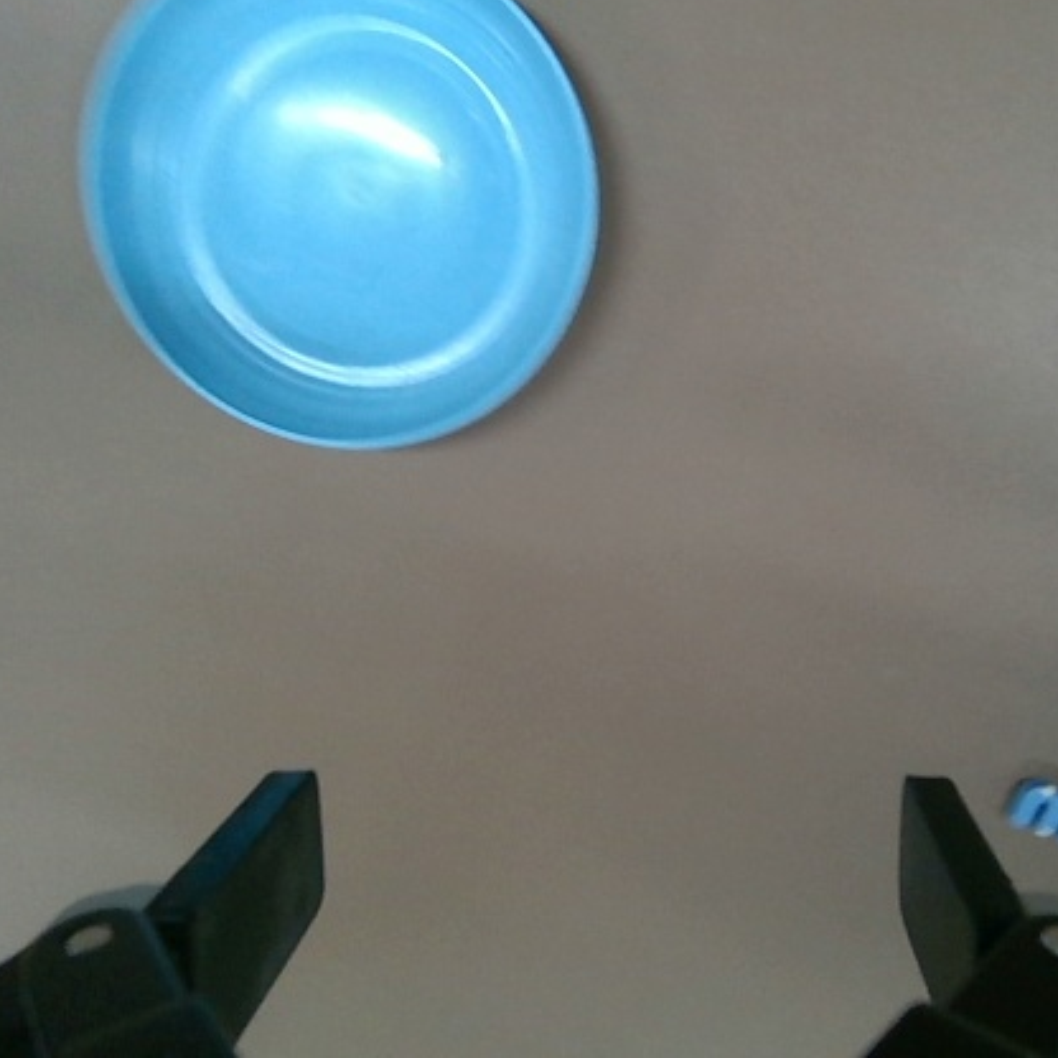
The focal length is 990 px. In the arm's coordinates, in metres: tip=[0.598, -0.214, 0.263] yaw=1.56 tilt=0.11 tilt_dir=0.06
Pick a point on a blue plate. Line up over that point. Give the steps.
Blue plate: pixel (339, 161)
Going straight down, the gripper lands at: (643, 479)
Offset right in the picture ≈ -0.120 m
Offset up in the picture ≈ 0.136 m
Picture right, in the arm's axes = (cos(yaw), sin(yaw)) = (cos(1.56), sin(1.56)) = (0.011, 1.000)
Picture up, in the arm's axes = (-sin(yaw), cos(yaw)) = (-1.000, 0.011)
Move = offset right × picture right + offset up × picture up = -0.120 × (0.011, 1.000) + 0.136 × (-1.000, 0.011) = (-0.137, -0.119) m
Target = tip + move = (0.598, -0.214) + (-0.137, -0.119) = (0.461, -0.333) m
Distance to move = √((-0.137)² + (-0.119)²) = 0.181 m
Lined up before moving (within 0.02 m)? 0.181 ≥ 0.02, so no
